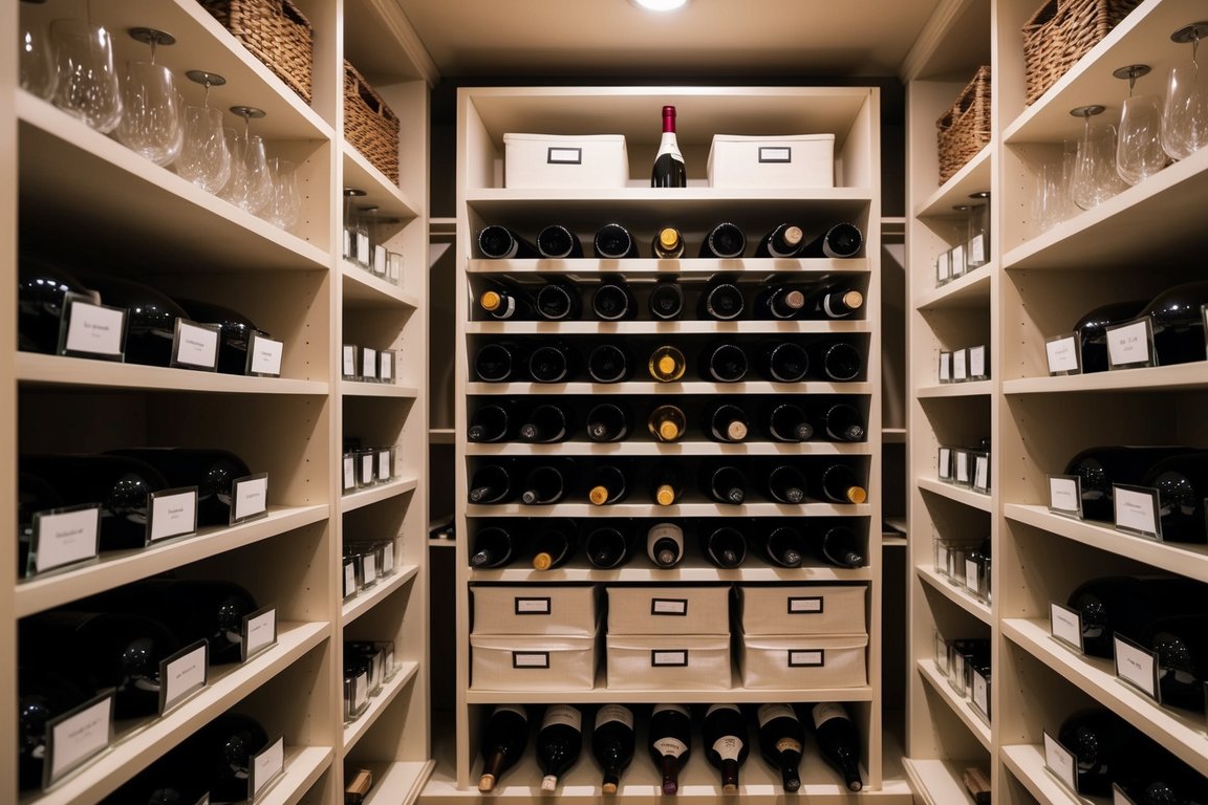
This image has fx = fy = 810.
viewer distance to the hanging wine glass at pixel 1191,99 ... 3.6 feet
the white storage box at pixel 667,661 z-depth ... 6.0 feet
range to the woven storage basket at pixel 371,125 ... 5.6 feet
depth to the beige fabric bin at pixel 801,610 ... 6.0 feet
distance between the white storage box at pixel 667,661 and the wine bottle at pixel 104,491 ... 3.9 feet
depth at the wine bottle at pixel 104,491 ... 3.4 feet
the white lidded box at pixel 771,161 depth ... 6.1 feet
